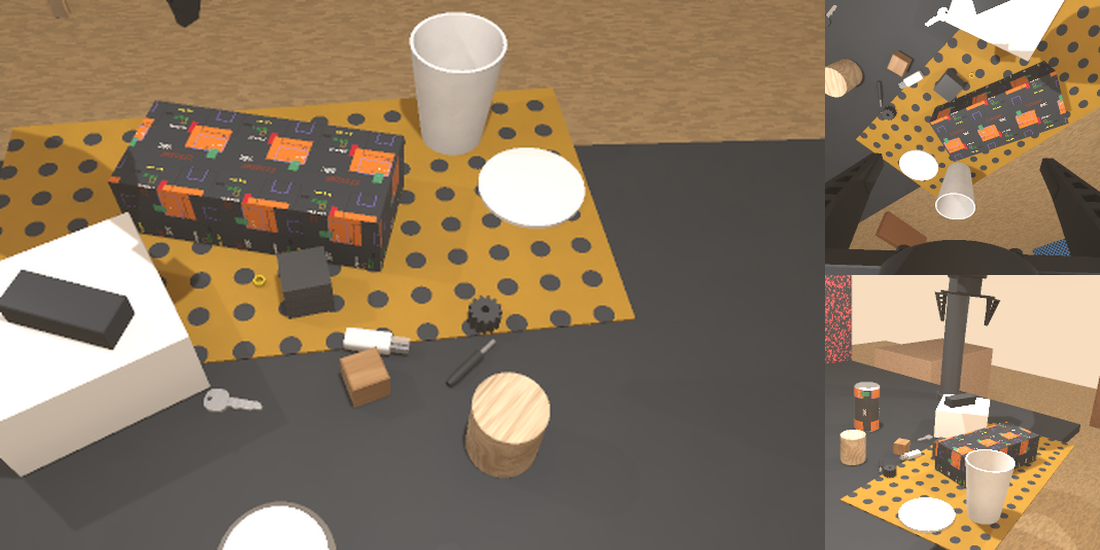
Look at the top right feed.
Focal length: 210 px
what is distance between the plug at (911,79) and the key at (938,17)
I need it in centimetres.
Approximately 12.2 centimetres
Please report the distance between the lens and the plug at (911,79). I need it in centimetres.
Approximately 40.8 centimetres
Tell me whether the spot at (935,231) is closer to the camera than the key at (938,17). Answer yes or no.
No
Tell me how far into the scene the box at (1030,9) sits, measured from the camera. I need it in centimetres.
Approximately 27.9 centimetres
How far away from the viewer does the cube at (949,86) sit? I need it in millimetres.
Approximately 382 millimetres
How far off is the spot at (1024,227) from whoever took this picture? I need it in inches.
Approximately 83.4 inches
